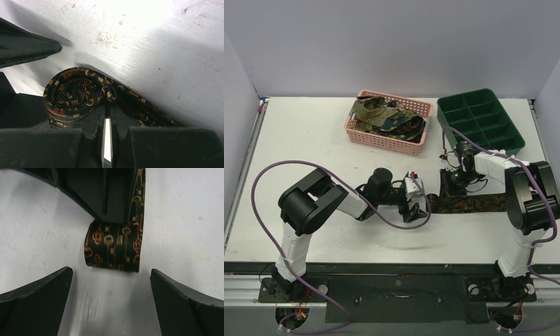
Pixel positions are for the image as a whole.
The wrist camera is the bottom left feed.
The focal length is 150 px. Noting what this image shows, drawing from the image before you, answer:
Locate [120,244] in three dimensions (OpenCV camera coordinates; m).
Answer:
(0.008, -0.007, 0.139)

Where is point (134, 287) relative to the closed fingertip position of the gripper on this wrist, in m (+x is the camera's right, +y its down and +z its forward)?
(0.024, 0.018, 0.005)

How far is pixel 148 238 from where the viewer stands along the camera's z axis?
0.580 feet

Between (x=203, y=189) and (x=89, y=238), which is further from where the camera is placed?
(x=203, y=189)

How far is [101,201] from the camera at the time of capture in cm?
13.3

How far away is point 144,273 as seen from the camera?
16.1 cm

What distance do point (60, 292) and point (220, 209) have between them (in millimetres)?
215

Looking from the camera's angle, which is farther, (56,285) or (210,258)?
(210,258)

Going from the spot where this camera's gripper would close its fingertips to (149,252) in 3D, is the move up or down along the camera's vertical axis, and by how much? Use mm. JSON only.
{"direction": "up", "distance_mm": 19}

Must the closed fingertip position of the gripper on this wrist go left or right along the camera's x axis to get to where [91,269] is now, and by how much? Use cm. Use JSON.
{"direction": "left", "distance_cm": 2.0}

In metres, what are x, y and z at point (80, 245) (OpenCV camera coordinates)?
(-0.035, -0.007, 0.173)

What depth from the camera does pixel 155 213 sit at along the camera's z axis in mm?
191

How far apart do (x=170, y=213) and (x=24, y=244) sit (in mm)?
179

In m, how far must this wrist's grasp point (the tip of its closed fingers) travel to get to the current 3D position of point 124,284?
0.02

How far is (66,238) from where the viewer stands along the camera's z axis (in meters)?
0.18

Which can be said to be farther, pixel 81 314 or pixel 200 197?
pixel 200 197

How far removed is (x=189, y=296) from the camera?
7.8cm

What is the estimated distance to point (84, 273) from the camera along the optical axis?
161 mm

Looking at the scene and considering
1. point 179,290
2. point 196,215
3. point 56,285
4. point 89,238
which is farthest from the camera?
point 196,215

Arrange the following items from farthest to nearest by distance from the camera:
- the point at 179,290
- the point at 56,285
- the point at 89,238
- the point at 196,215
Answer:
the point at 196,215
the point at 89,238
the point at 56,285
the point at 179,290

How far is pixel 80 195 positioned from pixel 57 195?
0.09 metres

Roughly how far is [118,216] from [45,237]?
0.09 metres

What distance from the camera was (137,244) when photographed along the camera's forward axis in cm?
13.8

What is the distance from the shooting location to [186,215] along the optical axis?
189 mm

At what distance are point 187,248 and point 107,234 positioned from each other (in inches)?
3.81

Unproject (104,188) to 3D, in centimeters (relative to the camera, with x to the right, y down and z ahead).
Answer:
(-0.6, -5.0, 12.1)

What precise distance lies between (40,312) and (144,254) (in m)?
0.12
